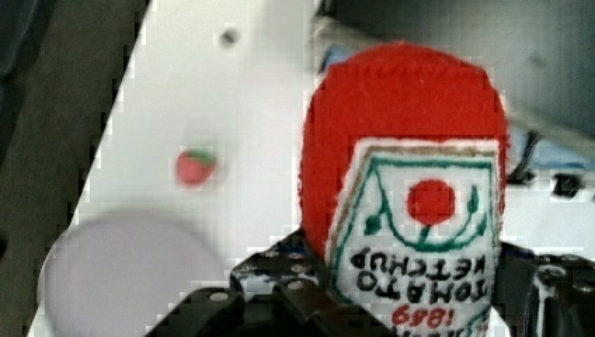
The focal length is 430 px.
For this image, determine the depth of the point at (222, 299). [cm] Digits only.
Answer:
10.1
